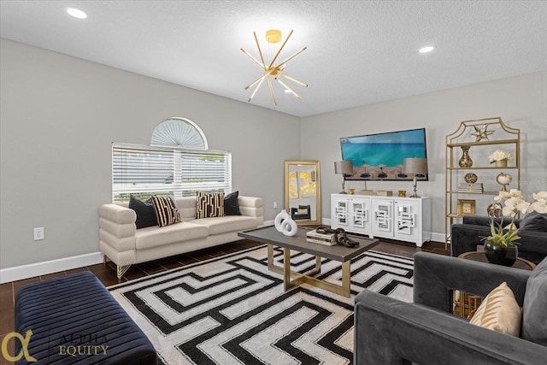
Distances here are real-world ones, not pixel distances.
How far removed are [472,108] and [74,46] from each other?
5.31 metres

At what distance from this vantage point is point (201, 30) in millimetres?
2613

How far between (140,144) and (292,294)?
2.90 m

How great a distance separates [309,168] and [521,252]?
4.26m

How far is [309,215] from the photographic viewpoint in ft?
19.9

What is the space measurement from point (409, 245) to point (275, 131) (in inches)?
131

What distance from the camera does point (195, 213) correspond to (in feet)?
13.8

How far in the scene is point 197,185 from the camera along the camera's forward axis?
4617 millimetres

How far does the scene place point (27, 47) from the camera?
293cm

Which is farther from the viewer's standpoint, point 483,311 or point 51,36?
point 51,36

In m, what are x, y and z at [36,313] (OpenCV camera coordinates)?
(-1.16, 0.64, 1.34)

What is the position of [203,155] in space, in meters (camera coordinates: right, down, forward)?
(-1.19, -0.47, 4.69)

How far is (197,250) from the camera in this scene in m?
3.94

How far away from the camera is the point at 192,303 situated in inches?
92.1

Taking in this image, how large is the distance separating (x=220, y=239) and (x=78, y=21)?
282 centimetres

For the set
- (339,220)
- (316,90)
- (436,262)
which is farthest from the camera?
(339,220)

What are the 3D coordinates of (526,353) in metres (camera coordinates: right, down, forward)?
(0.71, 0.48, 0.77)

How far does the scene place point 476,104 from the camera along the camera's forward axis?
4117 mm

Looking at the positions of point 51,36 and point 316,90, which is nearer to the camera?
point 51,36

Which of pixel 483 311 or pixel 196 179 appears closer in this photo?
pixel 483 311

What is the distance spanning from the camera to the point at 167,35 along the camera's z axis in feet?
8.88

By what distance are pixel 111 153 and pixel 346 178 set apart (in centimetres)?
416

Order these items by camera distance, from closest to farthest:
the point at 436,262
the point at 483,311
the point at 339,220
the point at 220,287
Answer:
the point at 483,311, the point at 436,262, the point at 220,287, the point at 339,220
